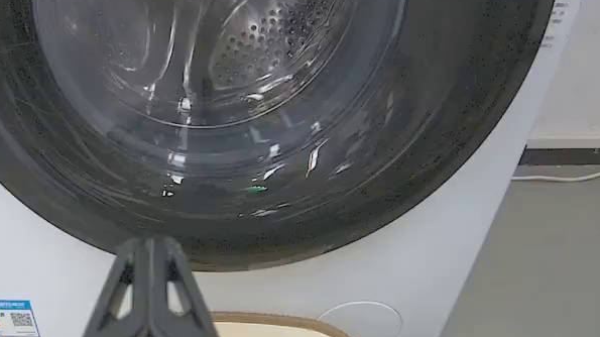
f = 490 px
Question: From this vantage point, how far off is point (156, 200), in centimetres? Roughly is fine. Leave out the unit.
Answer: 46

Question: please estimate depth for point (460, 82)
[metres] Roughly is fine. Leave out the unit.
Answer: 0.45

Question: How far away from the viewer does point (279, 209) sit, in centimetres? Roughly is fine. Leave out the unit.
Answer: 48

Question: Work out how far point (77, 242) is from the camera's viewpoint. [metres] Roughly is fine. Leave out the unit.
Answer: 0.51

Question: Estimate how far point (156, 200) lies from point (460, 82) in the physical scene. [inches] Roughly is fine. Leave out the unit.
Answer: 11

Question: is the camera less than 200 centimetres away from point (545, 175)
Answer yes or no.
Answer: yes

